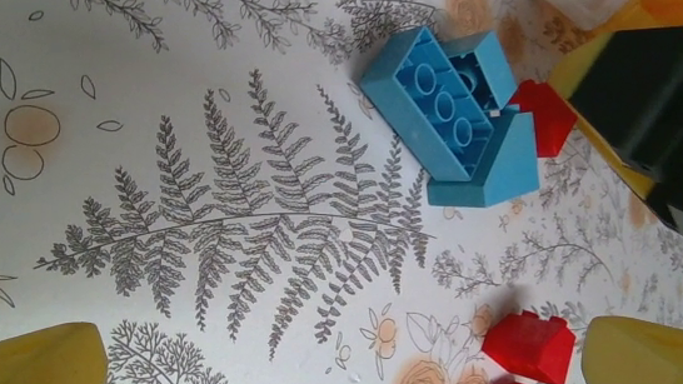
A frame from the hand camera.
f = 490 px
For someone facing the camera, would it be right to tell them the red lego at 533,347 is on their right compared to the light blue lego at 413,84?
No
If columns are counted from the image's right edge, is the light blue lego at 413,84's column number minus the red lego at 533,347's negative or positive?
Positive
